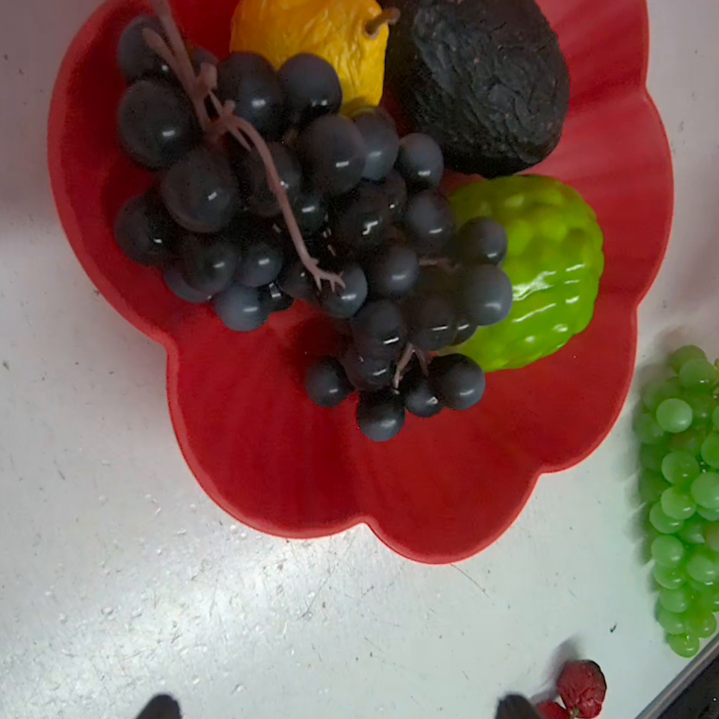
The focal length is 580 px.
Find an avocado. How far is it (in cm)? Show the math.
Location: (473, 59)
Edge pixels: (403, 109), (541, 11)
Apparent size = √((541 − 403)² + (109 − 11)²) = 169 px
Real size ≈ 5.8 cm
Distance = focal length × real size / apparent size = 580 × 5.8 / 169 = 19.9 cm
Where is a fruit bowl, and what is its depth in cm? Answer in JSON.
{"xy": [283, 461], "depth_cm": 20.3}
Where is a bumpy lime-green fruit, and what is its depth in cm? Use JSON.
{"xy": [553, 264], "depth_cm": 20.2}
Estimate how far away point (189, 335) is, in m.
0.171
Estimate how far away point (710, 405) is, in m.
0.333
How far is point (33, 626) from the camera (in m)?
0.199
